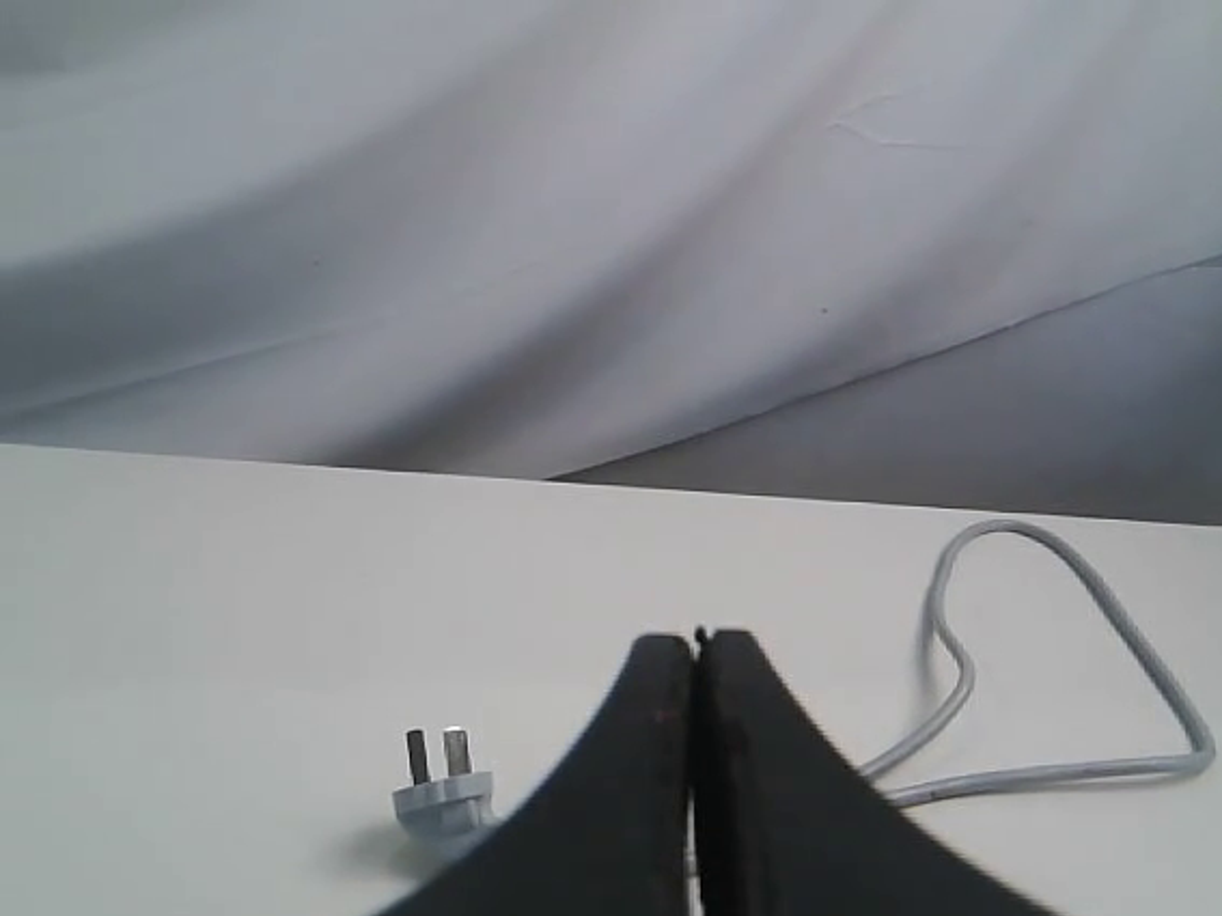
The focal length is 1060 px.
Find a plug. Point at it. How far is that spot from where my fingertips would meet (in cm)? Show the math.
Where the fingertips would meet: pixel (700, 752), depth ≈ 12.0 cm
Plug: pixel (442, 813), depth ≈ 38.4 cm
Forward = object depth - fingertip depth = 38.4 - 12.0 = 26.4 cm
Right of the fingertips ≈ -8.9 cm
Down from the fingertips ≈ 9.2 cm
Total distance = √(forward² + right² + down²) = √(26.4² + (-8.9)² + 9.2²) = 29.3 cm
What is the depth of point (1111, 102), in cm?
89.6
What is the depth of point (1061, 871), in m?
0.420
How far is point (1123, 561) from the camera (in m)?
0.685
